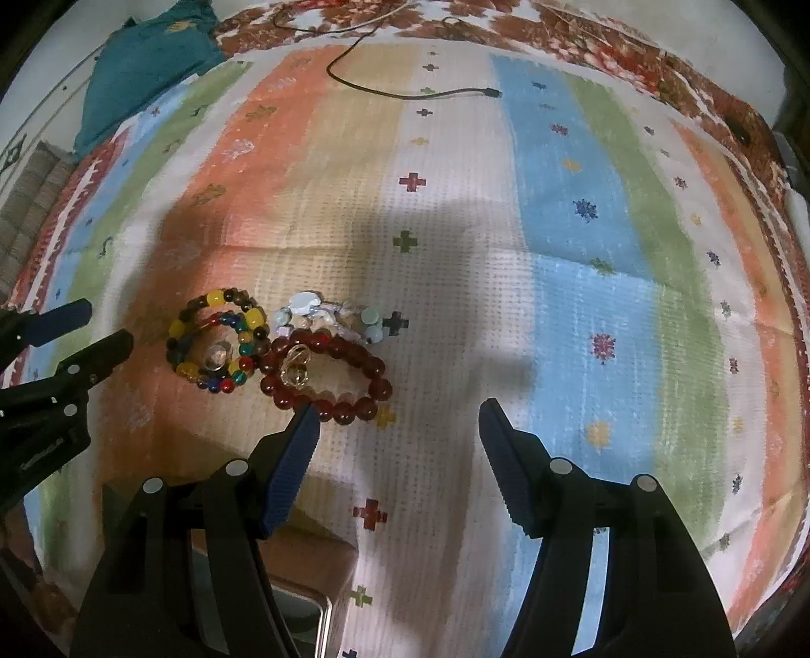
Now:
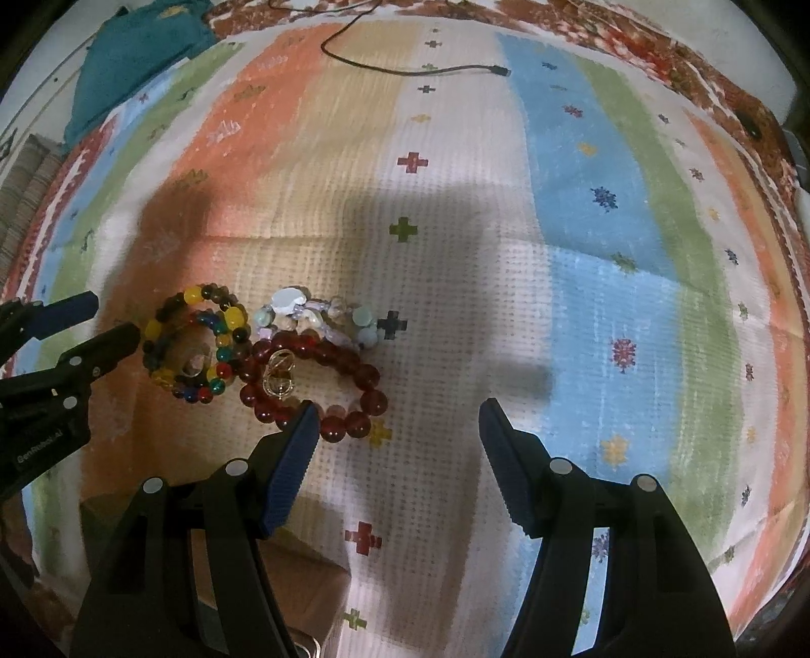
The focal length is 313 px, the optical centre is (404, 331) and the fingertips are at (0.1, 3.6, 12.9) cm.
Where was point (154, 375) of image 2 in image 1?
[179, 368]
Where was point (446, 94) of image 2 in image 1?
[443, 117]
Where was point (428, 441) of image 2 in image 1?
[428, 423]
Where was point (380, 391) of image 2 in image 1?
[386, 379]
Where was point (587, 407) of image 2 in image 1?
[570, 394]
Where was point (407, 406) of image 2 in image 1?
[410, 393]
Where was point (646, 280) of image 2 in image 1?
[623, 281]
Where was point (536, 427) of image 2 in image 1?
[524, 411]
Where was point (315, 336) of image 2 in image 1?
[327, 333]
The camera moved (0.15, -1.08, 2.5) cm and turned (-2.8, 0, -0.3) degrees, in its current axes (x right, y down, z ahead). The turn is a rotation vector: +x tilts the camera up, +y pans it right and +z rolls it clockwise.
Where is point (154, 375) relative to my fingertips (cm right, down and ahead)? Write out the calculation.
In image 1: (179, 368)
Lens distortion: too large to triangulate
Depth by eye ≈ 14.2 cm
Right of the camera ≈ -15.1 cm
Down from the camera ≈ 2.6 cm
From the fingertips = (right, down, depth) − fingertips = (-15.1, 2.6, 14.2) − (0.1, 3.6, 12.9) = (-15.2, -1.0, 1.3) cm
Would the fingertips close on that exact spot? no
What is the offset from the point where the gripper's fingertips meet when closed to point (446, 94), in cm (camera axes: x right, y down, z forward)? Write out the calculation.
In image 1: (443, 117)
Lens distortion: too large to triangulate
Depth by eye ≈ 21.2 cm
Right of the camera ≈ 3.7 cm
Down from the camera ≈ -20.6 cm
From the fingertips = (right, down, depth) − fingertips = (3.7, -20.6, 21.2) − (0.1, 3.6, 12.9) = (3.6, -24.2, 8.3) cm
Would the fingertips close on that exact spot? no
